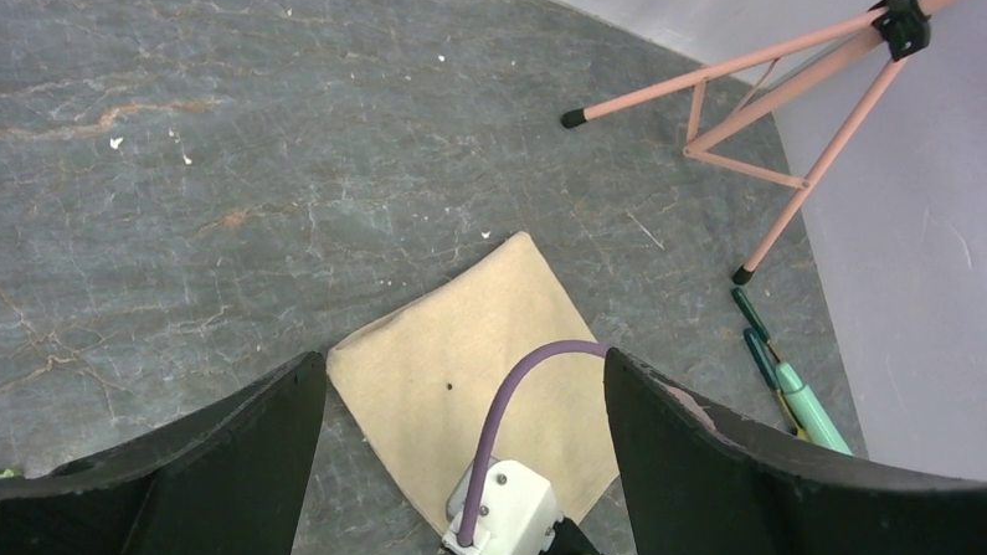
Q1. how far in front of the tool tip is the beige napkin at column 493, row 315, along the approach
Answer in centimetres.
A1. About 22.4 cm

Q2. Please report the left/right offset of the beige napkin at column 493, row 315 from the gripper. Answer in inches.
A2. Right by 1.0 in

